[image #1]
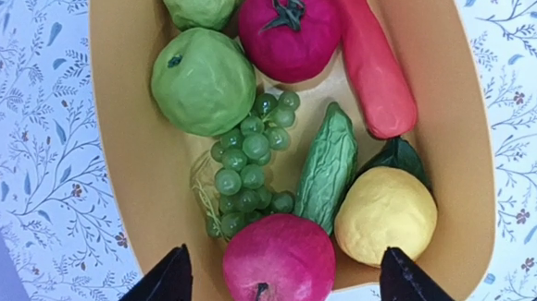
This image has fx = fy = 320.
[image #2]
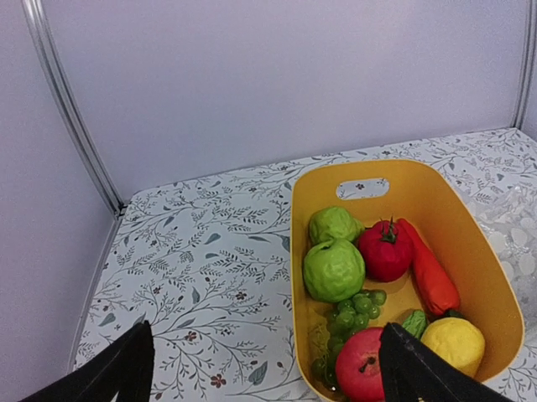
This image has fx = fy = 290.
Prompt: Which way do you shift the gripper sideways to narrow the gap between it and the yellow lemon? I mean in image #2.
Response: right

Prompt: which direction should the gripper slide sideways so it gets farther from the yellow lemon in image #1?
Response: left

